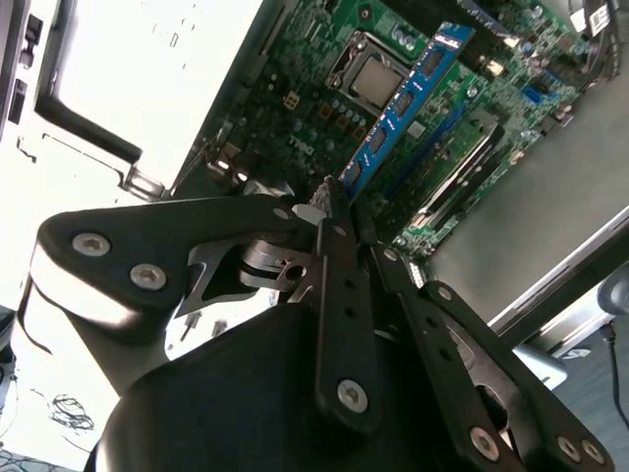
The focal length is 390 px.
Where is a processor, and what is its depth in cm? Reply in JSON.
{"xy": [371, 76], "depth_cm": 32.7}
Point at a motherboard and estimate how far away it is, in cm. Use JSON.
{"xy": [305, 88], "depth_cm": 33.9}
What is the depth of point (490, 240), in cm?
35.2
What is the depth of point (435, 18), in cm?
30.3
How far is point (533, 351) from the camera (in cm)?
49.5
